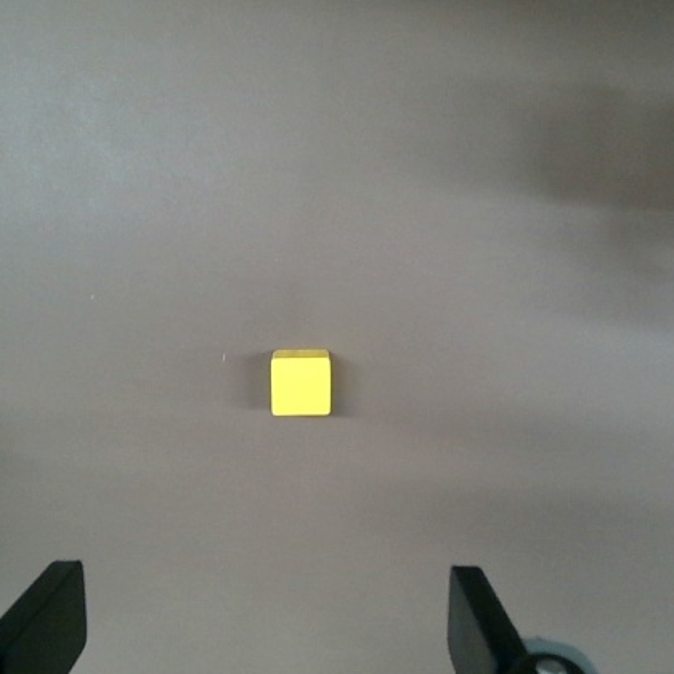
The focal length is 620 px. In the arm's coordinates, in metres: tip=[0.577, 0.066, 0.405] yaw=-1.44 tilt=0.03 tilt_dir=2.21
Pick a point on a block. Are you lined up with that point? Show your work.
Block: at (300, 385)
Spot straight below the gripper: (307, 371)
Offset right in the picture ≈ -0.006 m
Offset up in the picture ≈ -0.012 m
Picture right, in the arm's axes = (cos(yaw), sin(yaw)) = (cos(-1.44), sin(-1.44)) = (0.130, -0.991)
Picture up, in the arm's axes = (-sin(yaw), cos(yaw)) = (0.991, 0.130)
Move = offset right × picture right + offset up × picture up = -0.006 × (0.130, -0.991) + (-0.012) × (0.991, 0.130) = (-0.013, 0.004) m
New position = tip + move = (0.577, 0.066) + (-0.013, 0.004) = (0.564, 0.070) m
Distance to move = √((-0.013)² + 0.004²) = 0.014 m
Lined up (within 0.02 m)? 0.014 < 0.02, so yes
